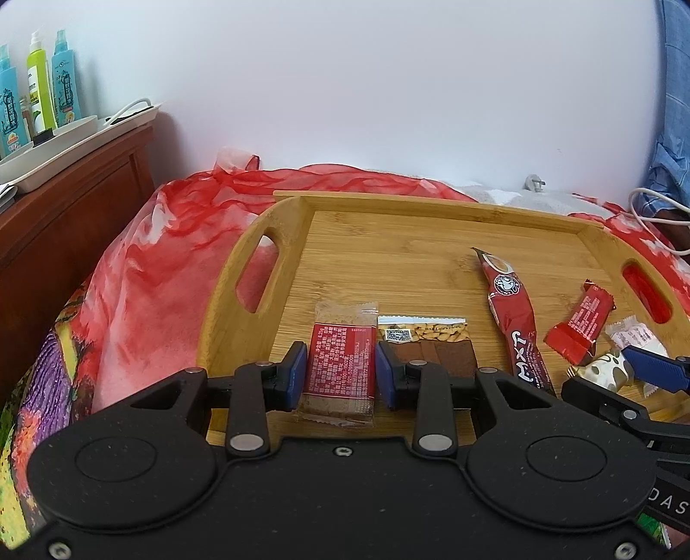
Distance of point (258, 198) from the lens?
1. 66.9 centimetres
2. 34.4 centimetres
2
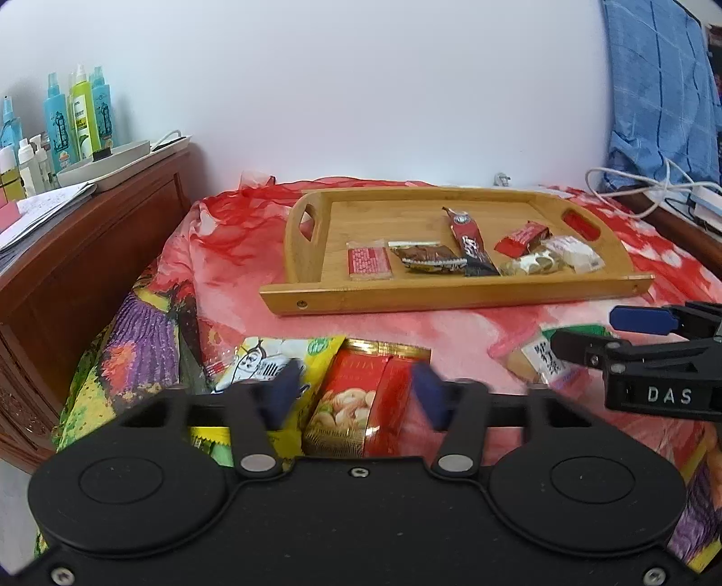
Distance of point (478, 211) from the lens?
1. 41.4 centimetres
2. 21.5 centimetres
1
